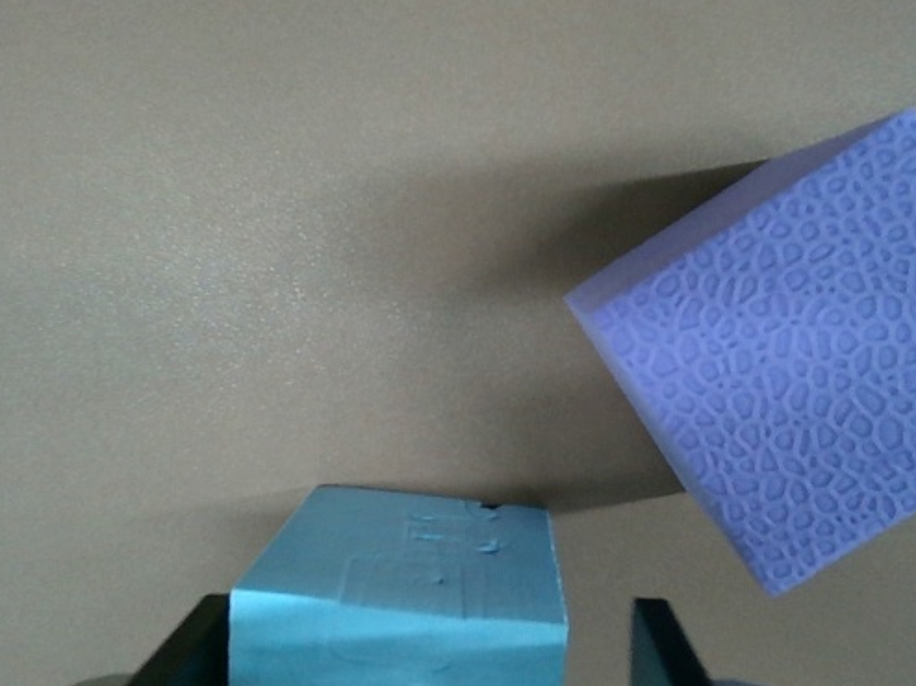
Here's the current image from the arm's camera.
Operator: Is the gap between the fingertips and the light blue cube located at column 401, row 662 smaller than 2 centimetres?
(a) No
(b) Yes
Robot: a
